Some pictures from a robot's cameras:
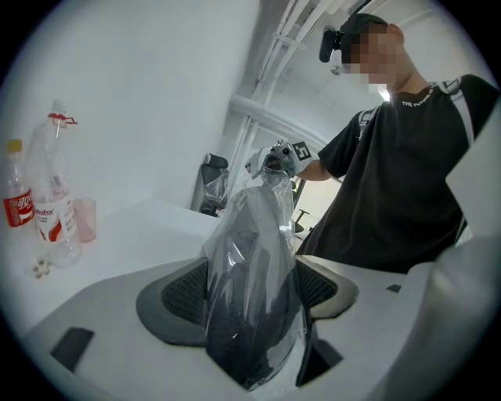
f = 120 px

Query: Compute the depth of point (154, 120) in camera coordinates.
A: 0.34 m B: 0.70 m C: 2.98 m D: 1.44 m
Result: A: 0.34 m
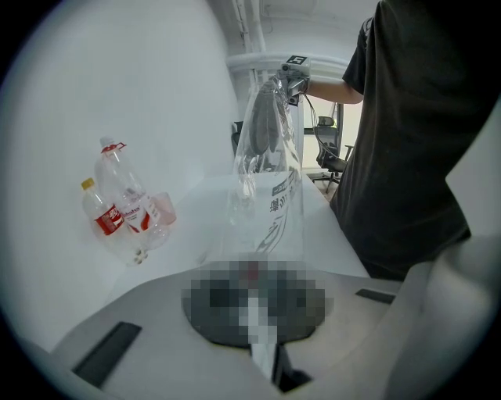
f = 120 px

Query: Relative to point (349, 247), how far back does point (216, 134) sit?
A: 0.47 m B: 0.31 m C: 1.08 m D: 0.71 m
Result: D: 0.71 m
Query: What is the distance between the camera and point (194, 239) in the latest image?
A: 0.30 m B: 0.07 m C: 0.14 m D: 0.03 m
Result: A: 0.30 m
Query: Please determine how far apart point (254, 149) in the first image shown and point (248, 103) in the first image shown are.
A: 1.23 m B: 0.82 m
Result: B: 0.82 m
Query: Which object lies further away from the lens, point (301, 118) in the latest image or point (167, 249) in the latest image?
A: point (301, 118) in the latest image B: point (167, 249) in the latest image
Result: A: point (301, 118) in the latest image
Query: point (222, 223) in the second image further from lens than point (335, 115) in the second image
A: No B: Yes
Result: A: No
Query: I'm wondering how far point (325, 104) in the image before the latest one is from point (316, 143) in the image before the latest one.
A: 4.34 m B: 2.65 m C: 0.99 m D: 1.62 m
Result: C: 0.99 m
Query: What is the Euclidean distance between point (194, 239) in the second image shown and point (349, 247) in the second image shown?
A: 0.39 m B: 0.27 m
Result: A: 0.39 m
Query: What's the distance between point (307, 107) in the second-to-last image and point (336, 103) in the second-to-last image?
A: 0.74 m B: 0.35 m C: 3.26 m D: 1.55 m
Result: A: 0.74 m
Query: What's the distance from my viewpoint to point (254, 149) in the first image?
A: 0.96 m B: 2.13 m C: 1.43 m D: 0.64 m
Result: B: 2.13 m
